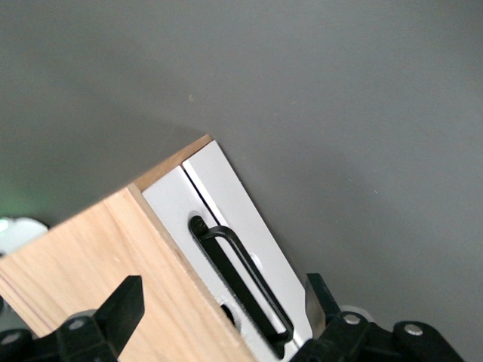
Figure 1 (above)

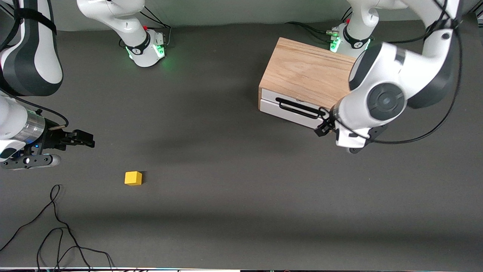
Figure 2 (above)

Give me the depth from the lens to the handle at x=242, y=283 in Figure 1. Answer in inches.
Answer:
12.7
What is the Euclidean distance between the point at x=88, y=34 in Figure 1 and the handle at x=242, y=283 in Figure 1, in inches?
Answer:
16.1
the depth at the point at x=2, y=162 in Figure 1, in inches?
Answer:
21.8
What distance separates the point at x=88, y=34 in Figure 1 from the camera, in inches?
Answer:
16.6
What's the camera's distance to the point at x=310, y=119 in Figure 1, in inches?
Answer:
15.6
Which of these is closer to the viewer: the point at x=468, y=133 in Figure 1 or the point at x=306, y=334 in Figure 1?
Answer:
point at x=468, y=133 in Figure 1
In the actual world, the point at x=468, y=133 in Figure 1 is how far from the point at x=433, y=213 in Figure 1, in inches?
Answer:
4.5
